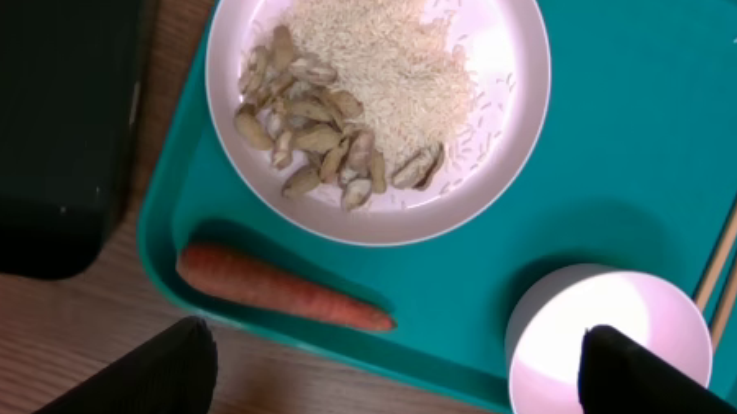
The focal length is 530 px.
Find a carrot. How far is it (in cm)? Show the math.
Pixel: (221, 272)
Edges: (179, 258), (390, 328)
Span in pixels = sqrt((390 - 179)**2 + (328 - 258)**2) = 222 px
True span ~ 12.6 cm
Depth = focal length * true span / span in pixels = 530 * 12.6 / 222 = 30.1 cm
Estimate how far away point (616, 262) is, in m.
0.340
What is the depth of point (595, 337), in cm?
9.2
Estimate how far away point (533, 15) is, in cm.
29.1
